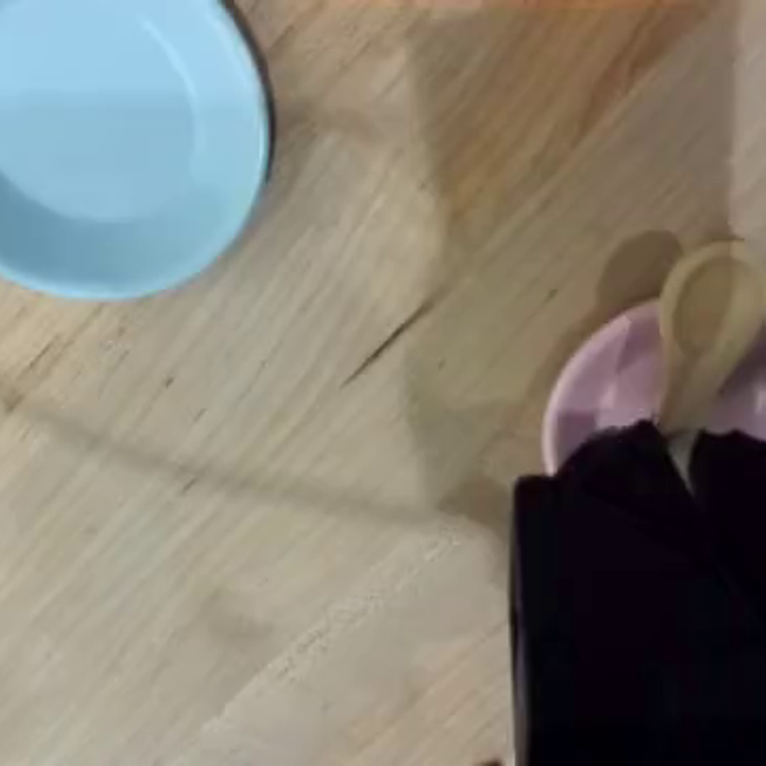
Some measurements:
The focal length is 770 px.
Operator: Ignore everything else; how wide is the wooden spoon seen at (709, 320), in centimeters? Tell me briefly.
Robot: The real-world width of the wooden spoon seen at (709, 320) is close to 2.6 centimeters.
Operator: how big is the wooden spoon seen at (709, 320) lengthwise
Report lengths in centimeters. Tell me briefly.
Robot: Physically, the wooden spoon seen at (709, 320) is about 4.3 centimeters in length.
